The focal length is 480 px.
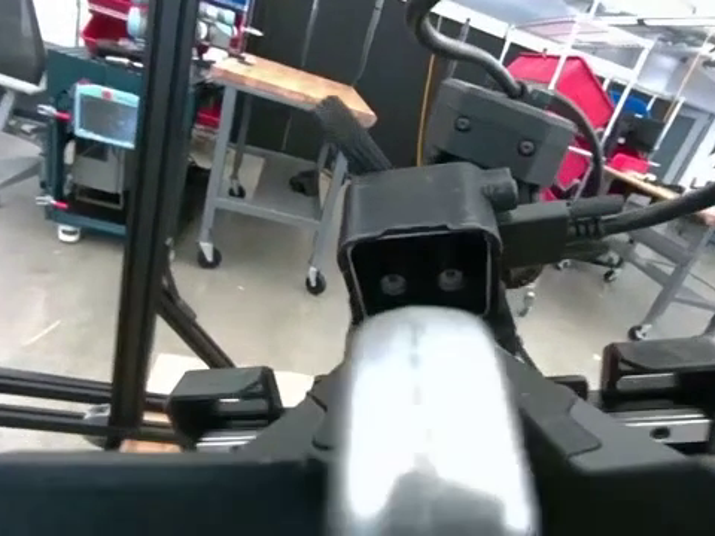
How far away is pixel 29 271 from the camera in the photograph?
2061mm

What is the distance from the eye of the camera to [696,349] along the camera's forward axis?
0.142 metres

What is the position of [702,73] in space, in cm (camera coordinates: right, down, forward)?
(358.6, -202.3, 483.4)

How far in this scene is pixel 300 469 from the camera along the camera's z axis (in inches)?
1.36

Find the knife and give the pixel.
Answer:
(419, 402)

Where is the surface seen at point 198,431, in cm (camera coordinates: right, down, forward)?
(-5.5, 5.7, 17.0)

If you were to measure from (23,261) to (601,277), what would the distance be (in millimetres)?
4225

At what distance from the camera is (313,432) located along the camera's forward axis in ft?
0.209

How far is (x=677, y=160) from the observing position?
4735mm

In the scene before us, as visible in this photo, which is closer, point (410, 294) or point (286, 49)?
point (410, 294)

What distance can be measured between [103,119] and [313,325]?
126.2 cm

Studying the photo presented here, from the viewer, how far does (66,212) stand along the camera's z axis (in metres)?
2.293

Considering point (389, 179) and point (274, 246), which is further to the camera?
point (274, 246)

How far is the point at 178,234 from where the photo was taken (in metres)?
2.712

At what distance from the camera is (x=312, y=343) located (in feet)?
7.120

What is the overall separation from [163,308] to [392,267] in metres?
0.491

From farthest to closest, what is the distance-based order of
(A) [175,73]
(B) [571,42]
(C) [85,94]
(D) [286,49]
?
(D) [286,49]
(B) [571,42]
(C) [85,94]
(A) [175,73]

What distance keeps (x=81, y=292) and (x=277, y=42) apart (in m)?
2.858
